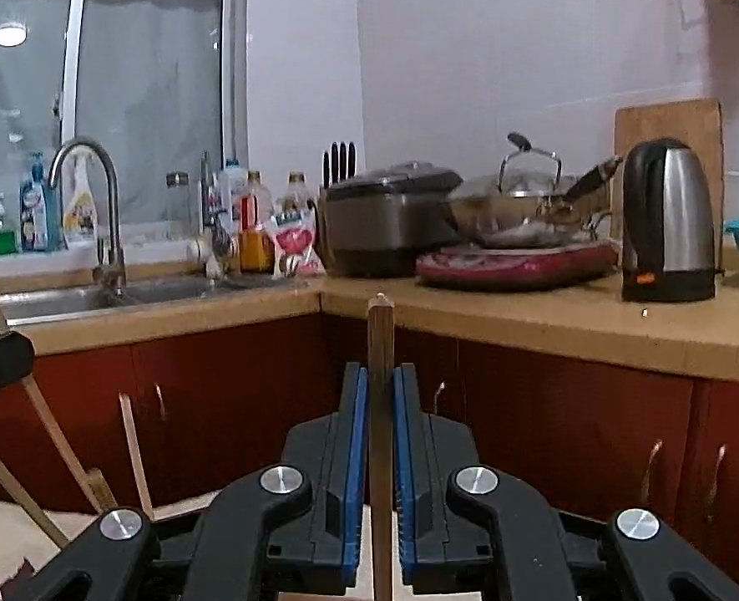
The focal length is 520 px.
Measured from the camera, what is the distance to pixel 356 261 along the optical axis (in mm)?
1125

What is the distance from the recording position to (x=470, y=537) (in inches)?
2.86

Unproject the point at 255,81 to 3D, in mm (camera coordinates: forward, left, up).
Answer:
(1488, 361, 679)

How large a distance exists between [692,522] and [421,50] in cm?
145.7

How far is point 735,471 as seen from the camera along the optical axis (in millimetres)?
436

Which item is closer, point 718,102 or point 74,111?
point 718,102

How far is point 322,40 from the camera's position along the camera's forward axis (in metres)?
1.61

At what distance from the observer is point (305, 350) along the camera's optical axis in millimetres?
1024

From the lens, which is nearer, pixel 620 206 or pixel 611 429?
pixel 611 429

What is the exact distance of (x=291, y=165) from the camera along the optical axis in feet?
5.22

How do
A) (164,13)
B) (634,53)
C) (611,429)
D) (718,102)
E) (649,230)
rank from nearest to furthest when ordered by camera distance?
(611,429) < (649,230) < (718,102) < (634,53) < (164,13)

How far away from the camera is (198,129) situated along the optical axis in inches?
61.15

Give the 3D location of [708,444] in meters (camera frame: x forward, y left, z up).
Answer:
(0.459, -0.365, -0.166)

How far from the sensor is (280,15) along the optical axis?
150.4cm

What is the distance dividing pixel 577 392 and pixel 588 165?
28.28 inches

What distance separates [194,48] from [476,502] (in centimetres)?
179.4

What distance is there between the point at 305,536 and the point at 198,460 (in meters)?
0.90

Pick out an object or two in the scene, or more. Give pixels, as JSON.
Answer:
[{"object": "darker wooden chopstick", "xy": [382, 534]}]
